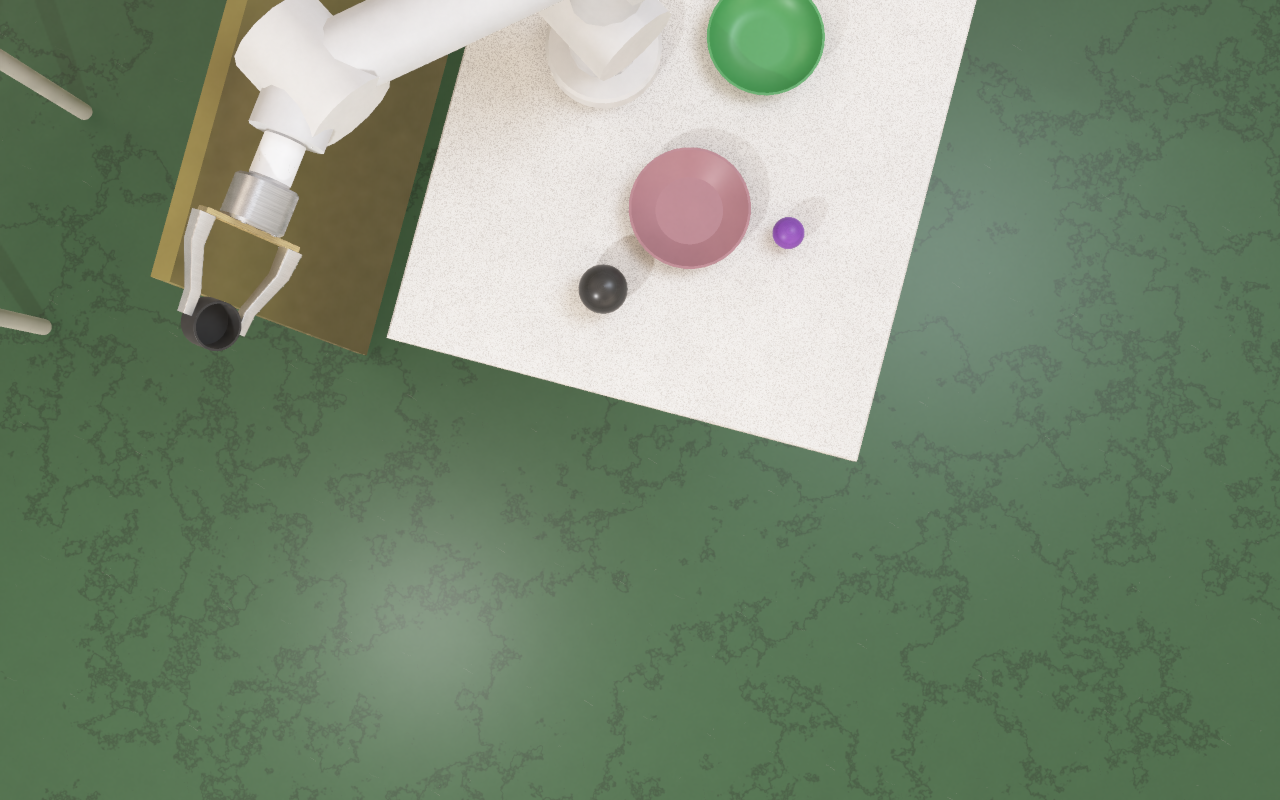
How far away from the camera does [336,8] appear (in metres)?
1.950

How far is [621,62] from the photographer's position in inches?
66.24

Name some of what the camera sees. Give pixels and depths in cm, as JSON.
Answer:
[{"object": "ball", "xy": [788, 233], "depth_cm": 180.8}, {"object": "plate", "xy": [689, 208], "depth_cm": 184.2}]

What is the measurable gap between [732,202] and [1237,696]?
1.465 m

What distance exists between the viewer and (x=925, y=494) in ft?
8.941

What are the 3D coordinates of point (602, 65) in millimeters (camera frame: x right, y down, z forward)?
(-39, -347, 1644)

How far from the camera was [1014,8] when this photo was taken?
275.6 centimetres

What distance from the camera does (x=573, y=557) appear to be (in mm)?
2722

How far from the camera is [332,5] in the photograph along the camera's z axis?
192.8 centimetres

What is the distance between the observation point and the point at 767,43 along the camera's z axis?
6.067ft

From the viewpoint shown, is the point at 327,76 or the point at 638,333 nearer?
the point at 327,76

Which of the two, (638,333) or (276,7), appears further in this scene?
(638,333)

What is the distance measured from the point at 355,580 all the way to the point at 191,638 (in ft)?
0.976

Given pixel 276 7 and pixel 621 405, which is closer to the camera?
pixel 276 7

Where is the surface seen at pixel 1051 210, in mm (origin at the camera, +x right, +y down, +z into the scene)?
(712, -328, 2743)

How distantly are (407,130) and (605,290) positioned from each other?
0.915 metres

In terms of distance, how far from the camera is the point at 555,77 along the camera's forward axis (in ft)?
5.972

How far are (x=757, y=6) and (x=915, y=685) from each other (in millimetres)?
1325
